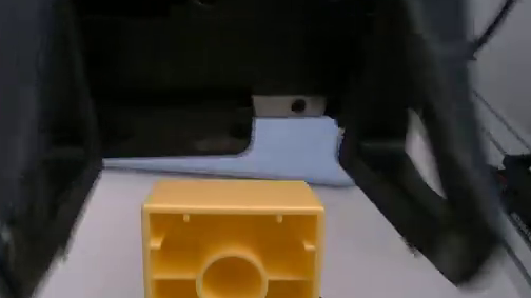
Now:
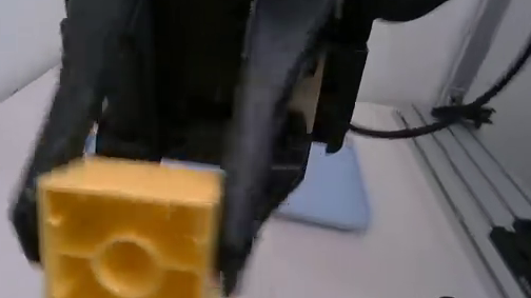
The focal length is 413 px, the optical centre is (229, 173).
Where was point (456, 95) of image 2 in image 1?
hidden
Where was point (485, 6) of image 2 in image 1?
out of view
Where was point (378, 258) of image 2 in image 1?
[373, 211]
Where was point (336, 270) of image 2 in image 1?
[333, 228]
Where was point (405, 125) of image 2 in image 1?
hidden
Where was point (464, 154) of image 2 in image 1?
hidden
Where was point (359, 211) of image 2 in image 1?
hidden
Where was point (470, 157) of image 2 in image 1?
hidden
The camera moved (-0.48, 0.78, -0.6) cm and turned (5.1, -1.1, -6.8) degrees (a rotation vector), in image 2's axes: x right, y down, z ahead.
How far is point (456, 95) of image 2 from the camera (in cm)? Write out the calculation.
Same point in image 1: hidden, so can't triangulate
Depth by eye ~ 80.7 cm
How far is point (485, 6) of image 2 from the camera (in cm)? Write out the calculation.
Same point in image 1: out of view, so can't triangulate
Depth by eye ~ 71.3 cm
